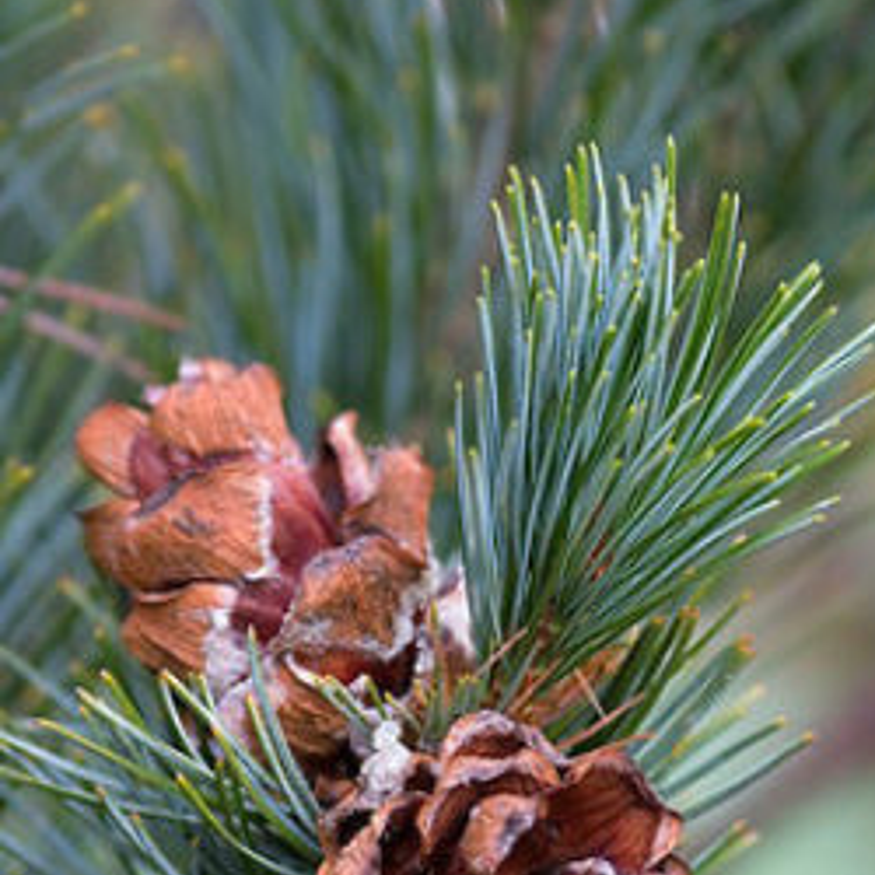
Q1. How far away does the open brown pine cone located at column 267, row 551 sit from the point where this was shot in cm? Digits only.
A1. 38.1

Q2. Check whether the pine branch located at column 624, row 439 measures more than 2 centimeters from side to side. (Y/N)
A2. Y

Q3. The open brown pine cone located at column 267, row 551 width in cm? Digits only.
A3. 5.3

